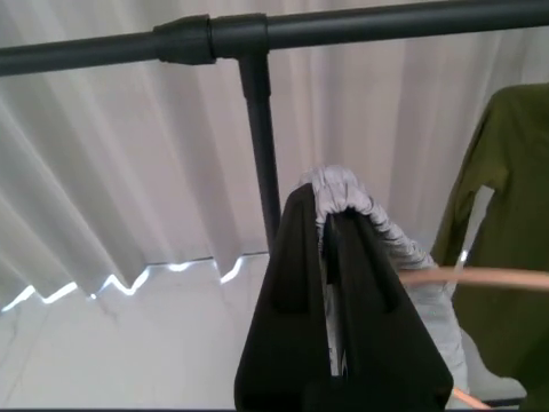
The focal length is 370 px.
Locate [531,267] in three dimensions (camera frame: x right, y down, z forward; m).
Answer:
(0.377, 0.090, 0.527)

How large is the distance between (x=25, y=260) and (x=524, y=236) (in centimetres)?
158.8

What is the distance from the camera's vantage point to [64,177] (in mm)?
1154

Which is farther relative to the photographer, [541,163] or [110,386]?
[110,386]

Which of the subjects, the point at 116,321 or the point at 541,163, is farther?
the point at 116,321

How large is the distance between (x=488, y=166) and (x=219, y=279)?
1187 mm

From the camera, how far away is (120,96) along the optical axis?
1.04 meters

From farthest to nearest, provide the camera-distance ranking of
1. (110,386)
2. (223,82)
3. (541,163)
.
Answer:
(110,386) > (223,82) > (541,163)

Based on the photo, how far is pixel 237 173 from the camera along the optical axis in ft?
4.13

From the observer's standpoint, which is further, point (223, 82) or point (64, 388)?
point (64, 388)

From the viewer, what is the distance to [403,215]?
1412 mm

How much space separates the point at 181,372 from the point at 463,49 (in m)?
1.31

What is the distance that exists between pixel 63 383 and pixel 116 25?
1152 millimetres

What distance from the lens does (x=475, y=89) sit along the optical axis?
104.3cm

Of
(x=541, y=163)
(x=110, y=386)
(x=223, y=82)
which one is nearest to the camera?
(x=541, y=163)

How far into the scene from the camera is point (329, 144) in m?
1.17

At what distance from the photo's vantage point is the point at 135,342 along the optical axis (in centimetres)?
134.7

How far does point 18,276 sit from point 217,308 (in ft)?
2.63

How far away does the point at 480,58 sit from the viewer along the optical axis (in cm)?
98.3

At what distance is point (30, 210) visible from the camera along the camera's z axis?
4.003ft

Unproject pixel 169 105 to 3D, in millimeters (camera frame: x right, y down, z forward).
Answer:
(-288, -277, 1036)

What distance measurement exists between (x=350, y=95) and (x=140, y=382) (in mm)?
1141

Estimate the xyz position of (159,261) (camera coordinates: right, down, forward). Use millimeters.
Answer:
(-478, 232, 1566)
